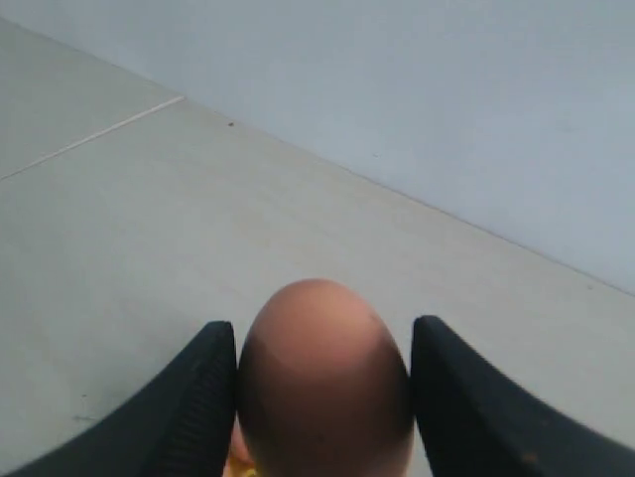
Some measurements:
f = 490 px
1. Range to the brown egg at [322, 378]? Measure in inches. Reply in plain English.
About 4.0 inches from the camera.
2. distance camera the point at [85, 20]
Measure in inches. Reply in plain English.
31.3 inches, roughly.
3. please estimate depth for the point at [201, 131]
Measure in inches. Reply in plain English.
25.0 inches.
4. How far away from the viewer does the point at [235, 103] sit? Measure in inches. Reply in plain English.
Depth: 25.1 inches.
5. In this picture, how far from the camera is the point at [285, 298]? Measure in inches. Reply in plain English.
I'd estimate 4.6 inches.
6. In this image, which is closer: the point at [250, 353] or the point at [190, 325]? Reply in plain English.
The nearer one is the point at [250, 353].
7. Report the point-to-point distance between the brown egg at [322, 378] and the point at [298, 243]. Measure in inches. Reply in plain English.
approx 14.3 inches
8. For this image, determine the depth of the point at [298, 243]. Measure in inches. Reply in plain English.
18.3 inches or so.
